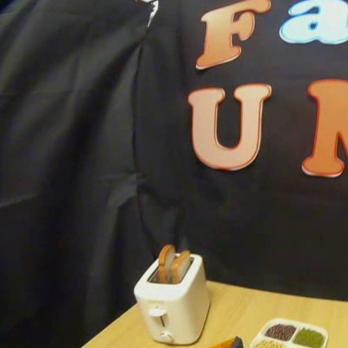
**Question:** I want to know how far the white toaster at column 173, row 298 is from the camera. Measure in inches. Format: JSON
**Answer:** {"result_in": 21.1}

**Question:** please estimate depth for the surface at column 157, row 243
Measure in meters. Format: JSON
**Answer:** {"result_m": 1.163}

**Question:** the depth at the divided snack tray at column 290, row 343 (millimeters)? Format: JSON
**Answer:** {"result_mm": 481}

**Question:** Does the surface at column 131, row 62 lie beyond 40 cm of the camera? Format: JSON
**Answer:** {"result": true}

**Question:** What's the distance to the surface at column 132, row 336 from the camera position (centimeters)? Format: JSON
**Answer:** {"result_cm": 62.5}

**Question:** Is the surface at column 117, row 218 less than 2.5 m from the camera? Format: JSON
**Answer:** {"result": true}

